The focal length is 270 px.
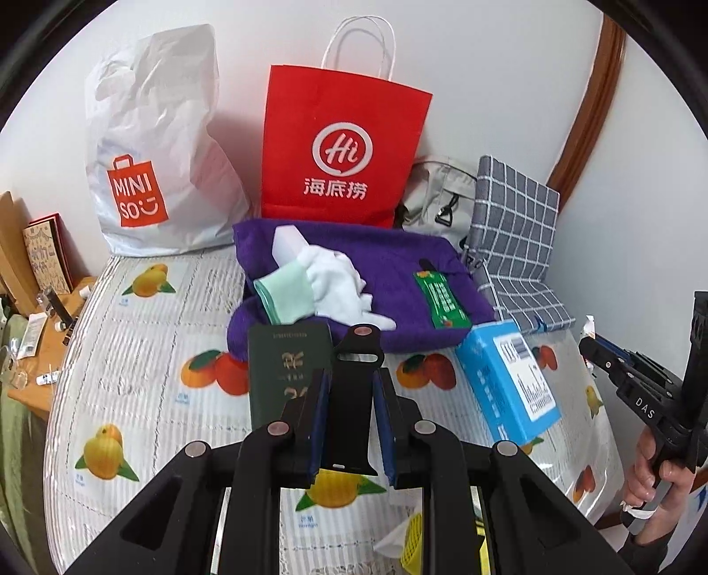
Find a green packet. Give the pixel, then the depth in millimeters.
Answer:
(442,300), 390 millimeters

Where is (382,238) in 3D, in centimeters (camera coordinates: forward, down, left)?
(44.6, -11.6, -5.5)

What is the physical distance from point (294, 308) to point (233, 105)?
36.8 centimetres

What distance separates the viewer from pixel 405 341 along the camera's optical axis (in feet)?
1.024

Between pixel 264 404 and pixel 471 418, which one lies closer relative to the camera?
pixel 264 404

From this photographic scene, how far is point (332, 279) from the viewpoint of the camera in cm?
31.4

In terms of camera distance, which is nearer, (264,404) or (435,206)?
(264,404)

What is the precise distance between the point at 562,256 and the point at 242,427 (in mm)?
821

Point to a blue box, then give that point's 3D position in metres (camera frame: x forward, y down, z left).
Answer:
[508,381], at (0.265, 0.084, -0.181)

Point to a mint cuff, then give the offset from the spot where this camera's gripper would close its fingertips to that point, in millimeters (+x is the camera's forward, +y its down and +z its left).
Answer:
[286, 293], offset (171, -51, 71)

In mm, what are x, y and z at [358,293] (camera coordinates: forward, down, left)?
(320, -17, -10)

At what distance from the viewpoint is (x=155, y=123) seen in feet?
0.606

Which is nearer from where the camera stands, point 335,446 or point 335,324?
point 335,446

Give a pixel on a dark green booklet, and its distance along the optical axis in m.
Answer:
(286, 372), 0.218 m

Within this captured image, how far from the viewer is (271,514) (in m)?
0.046

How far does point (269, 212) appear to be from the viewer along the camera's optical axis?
40.6 cm

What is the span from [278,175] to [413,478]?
40.1cm

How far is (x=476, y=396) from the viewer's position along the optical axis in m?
0.308

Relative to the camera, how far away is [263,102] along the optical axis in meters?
0.344

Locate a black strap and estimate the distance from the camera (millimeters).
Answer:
(444, 214), 452 millimeters

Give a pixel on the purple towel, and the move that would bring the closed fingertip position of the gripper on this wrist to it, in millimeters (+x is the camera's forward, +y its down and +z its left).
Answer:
(397, 270), offset (300, -95, -77)

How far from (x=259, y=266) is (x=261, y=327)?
12.9cm

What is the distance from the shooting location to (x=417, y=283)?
421 mm
